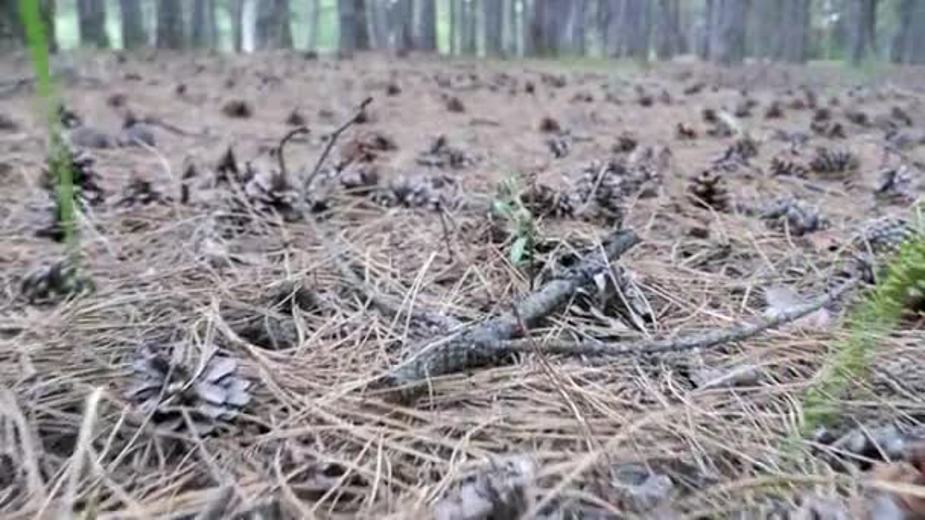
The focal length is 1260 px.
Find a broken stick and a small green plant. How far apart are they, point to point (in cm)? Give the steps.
Broken stick: pixel (507, 324), depth ≈ 72.0 cm
Small green plant: pixel (516, 219), depth ≈ 87.9 cm
Difference in the image plane ≈ 6.6 cm
Depth difference = 87.9 − 72.0 = 15.9 cm
Total distance = √(difference in the image plane² + depth difference²) = √(6.6² + 15.9²) = 17.2 cm
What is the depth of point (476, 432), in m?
0.626
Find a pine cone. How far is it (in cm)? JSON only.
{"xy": [187, 390], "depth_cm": 63.1}
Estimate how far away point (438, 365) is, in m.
0.673
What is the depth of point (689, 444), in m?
0.609
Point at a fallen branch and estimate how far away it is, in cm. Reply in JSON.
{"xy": [674, 342], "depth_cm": 70.6}
